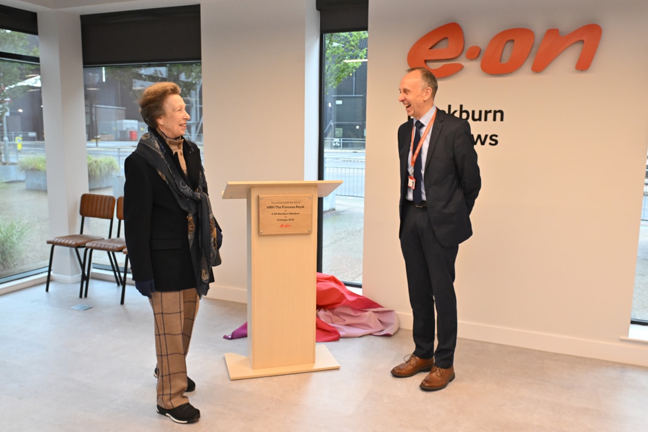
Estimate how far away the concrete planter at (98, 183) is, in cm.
620.3
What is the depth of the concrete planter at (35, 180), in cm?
596.5
